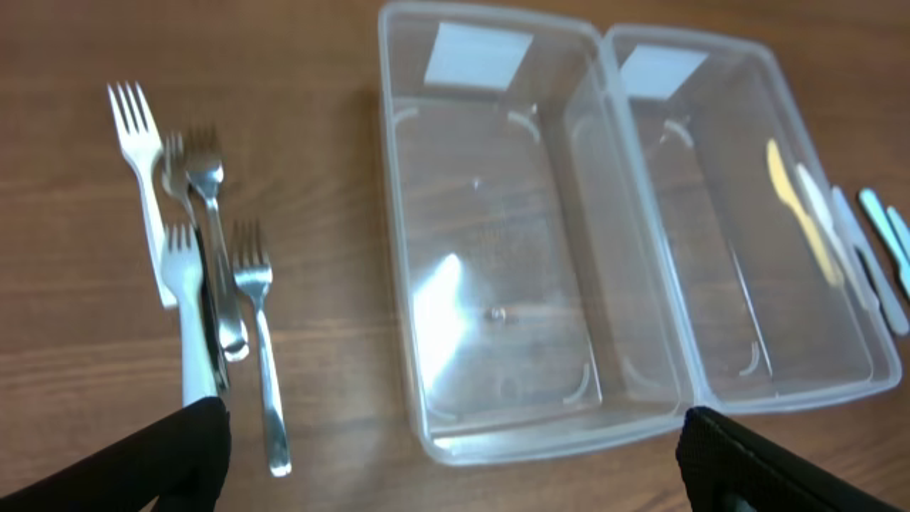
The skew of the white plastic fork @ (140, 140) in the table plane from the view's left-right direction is 68 degrees.
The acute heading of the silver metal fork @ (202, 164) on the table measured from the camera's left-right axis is 73 degrees.
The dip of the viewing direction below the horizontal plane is 65 degrees.
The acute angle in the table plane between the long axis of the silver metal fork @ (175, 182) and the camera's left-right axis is 70 degrees.
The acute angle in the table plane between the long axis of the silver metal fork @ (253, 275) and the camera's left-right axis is 78 degrees.
